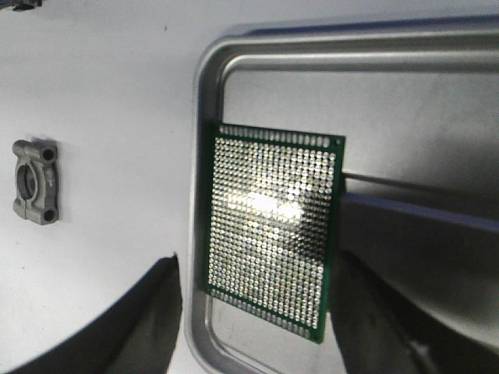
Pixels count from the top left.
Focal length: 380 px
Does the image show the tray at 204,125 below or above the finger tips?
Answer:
Above.
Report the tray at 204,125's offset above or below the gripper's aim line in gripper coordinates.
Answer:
34 millimeters up.
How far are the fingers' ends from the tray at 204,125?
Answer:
75 millimeters.
